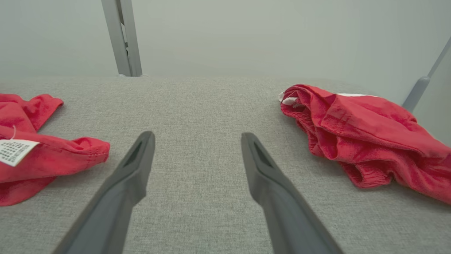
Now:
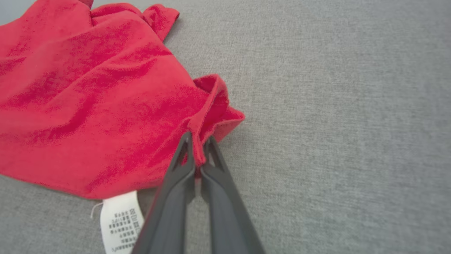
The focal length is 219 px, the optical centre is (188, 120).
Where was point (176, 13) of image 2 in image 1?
[60, 102]
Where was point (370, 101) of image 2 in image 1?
[173, 175]
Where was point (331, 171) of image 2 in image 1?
[134, 229]
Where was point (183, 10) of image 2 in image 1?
[70, 98]
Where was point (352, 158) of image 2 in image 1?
[149, 218]
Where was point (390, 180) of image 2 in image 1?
[168, 231]
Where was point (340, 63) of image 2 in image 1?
[165, 148]
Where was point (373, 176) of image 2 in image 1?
[159, 229]
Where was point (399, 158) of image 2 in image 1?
[178, 215]
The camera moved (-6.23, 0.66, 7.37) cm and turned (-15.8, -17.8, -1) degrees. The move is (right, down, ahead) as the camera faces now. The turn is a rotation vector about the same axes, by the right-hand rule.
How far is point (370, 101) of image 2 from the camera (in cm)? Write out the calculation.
Match in image 1: (173, 175)
Lens distortion: too large to triangulate
Estimated depth ≈ 13.2 cm
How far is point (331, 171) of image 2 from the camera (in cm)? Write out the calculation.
Match in image 1: (134, 229)
Lens distortion: small
Without the rotation = (134, 229) rotated by (15.8, 17.8, 1) degrees = (204, 159)
Disparity in x = 204 − 331 = -127 px
Pixels from centre = 204 − 188 = 16 px
Depth = (focal length × move right − pixels from centre × move ahead) ÷ disparity = (219 × (-6.23) − 16 × 7.37) ÷ (-127) = (-1364.37 − 117.92) ÷ (-127) = -1482.29 ÷ (-127) = 11.7 cm
